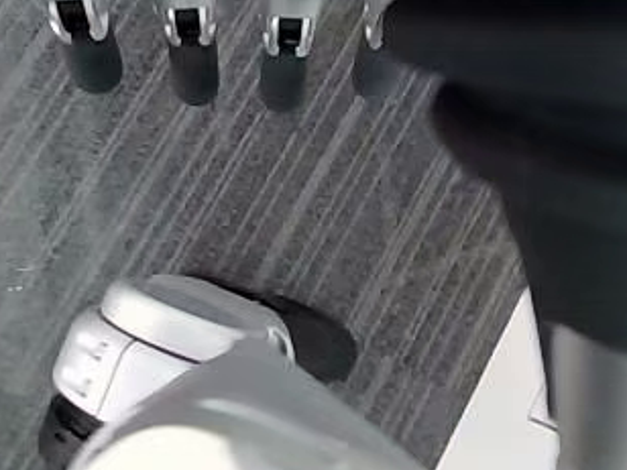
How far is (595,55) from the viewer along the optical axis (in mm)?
52

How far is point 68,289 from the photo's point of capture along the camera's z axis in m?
0.58

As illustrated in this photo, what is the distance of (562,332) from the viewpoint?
6.8 centimetres

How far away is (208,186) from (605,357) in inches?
22.31

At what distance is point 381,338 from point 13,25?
0.47 meters

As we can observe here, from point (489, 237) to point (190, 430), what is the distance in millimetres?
600

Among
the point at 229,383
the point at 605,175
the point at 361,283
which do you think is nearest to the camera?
the point at 605,175

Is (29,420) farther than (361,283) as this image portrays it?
No

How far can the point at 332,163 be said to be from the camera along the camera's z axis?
0.64 metres

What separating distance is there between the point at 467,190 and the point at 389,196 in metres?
0.09

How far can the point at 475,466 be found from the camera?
0.61 meters

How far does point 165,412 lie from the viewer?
13.2 cm

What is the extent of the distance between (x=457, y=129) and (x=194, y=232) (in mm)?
555

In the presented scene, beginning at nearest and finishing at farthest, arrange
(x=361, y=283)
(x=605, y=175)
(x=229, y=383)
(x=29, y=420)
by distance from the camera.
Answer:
(x=605, y=175) < (x=229, y=383) < (x=29, y=420) < (x=361, y=283)

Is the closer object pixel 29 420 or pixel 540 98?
pixel 540 98

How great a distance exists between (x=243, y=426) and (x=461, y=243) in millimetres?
579

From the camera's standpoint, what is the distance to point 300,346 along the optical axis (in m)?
0.60

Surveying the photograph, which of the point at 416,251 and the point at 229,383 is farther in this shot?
the point at 416,251

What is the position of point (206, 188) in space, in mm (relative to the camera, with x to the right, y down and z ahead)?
(-104, -46, 613)

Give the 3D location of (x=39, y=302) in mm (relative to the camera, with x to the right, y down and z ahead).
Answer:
(-249, 61, 578)

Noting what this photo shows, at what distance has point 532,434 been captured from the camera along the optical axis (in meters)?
0.56

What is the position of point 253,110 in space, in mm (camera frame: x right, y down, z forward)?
(-60, -124, 624)

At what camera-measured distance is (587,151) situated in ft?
0.18
